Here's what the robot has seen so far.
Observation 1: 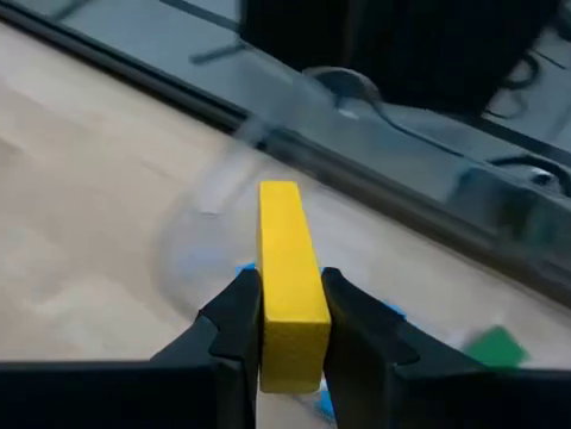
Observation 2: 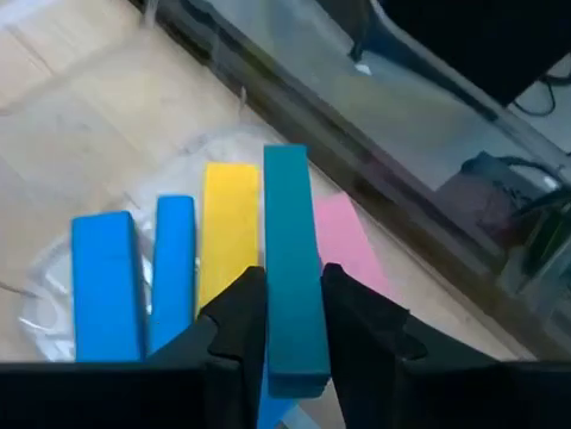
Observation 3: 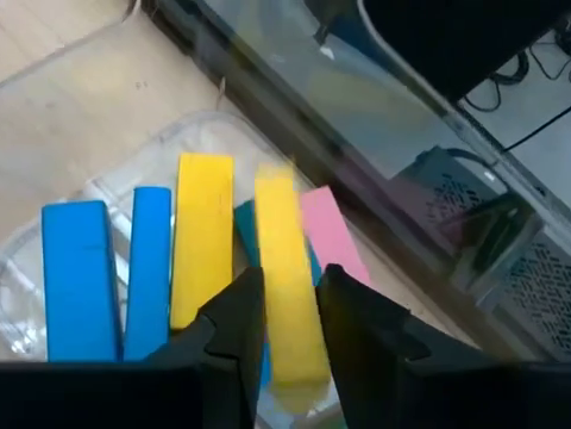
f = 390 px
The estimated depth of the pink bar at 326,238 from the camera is 0.18 m.
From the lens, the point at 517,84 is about 1.57 m away.
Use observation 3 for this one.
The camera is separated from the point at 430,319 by 0.20 m.
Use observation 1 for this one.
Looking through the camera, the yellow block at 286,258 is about 0.10 m away.
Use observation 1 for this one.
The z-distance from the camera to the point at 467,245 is 0.29 m.
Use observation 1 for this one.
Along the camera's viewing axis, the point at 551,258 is 0.28 m out.
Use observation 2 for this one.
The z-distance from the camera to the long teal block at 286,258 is 0.11 m.
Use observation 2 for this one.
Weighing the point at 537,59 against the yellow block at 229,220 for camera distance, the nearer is the yellow block at 229,220.
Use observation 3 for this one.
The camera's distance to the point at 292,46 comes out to 0.20 m.
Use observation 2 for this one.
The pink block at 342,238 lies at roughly 0.17 m from the camera.
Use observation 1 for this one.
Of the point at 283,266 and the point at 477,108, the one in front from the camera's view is the point at 283,266.
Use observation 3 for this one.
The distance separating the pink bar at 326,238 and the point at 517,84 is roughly 1.73 m.
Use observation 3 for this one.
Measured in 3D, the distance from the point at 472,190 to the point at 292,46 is 0.12 m.
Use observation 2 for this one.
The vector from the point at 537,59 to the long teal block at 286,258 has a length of 1.34 m.
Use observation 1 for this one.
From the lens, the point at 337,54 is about 1.38 m away.
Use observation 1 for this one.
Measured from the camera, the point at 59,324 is 0.25 m away.
